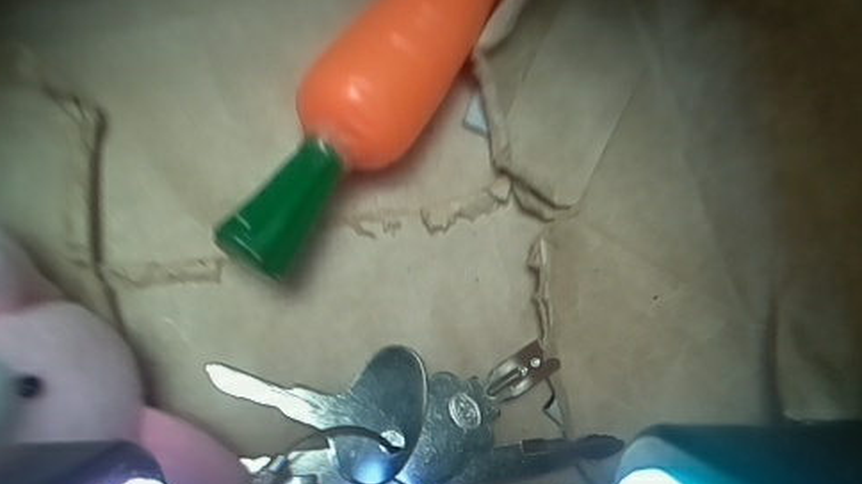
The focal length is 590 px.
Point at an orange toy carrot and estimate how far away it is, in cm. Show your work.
Location: (369, 96)
Opposite edges: (338, 40), (431, 114)
Size in the image = sqrt((431 - 338)^2 + (114 - 40)^2) = 119 px
Physical size: about 2.6 cm
Distance from the camera = focal length * physical size / size in the image = 590 * 2.6 / 119 = 12.9 cm
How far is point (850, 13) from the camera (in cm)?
11.3
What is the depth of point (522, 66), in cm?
15.5
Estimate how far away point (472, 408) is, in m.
0.14
